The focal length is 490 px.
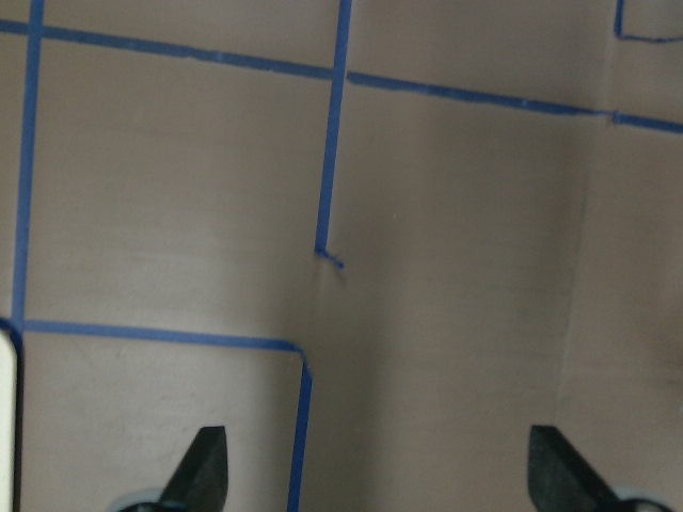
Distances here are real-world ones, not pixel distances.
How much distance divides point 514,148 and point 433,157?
72 mm

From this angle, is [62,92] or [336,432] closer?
[62,92]

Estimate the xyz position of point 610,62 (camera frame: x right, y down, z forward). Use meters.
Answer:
(0.230, -0.169, 0.425)

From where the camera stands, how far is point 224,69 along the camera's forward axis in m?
0.411

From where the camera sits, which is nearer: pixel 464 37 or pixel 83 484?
pixel 464 37

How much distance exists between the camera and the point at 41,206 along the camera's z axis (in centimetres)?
42.5

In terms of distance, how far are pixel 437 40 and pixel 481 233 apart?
6.73 inches

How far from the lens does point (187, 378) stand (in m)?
0.467

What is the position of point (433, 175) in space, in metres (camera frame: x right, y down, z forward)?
(0.079, -0.073, 0.438)

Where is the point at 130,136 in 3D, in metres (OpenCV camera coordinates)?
(-0.181, -0.103, 0.419)

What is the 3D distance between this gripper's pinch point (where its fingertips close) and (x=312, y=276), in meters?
0.298

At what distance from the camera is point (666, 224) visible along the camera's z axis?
0.458 meters

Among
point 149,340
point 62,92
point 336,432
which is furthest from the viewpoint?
point 336,432

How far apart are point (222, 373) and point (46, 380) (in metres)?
0.161

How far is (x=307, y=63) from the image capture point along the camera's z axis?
413mm

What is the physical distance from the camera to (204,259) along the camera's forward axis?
0.444 meters

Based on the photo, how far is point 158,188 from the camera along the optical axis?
0.429m

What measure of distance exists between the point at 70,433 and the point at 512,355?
0.431 meters

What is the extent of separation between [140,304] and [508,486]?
40.9cm

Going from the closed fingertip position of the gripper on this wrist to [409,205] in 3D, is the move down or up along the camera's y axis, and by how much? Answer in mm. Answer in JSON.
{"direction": "up", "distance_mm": 105}

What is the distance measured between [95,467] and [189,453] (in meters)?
0.438

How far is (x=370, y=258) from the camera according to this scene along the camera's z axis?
0.451m

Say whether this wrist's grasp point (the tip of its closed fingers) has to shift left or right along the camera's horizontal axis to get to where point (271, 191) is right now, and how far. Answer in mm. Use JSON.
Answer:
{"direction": "left", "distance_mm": 76}

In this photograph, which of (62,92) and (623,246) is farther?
(623,246)

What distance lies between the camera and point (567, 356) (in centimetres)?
48.2

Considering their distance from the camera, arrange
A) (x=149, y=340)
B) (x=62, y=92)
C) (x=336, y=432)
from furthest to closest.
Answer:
1. (x=336, y=432)
2. (x=149, y=340)
3. (x=62, y=92)

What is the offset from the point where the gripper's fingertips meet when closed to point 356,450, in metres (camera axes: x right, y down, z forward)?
(0.000, 0.134, 0.333)
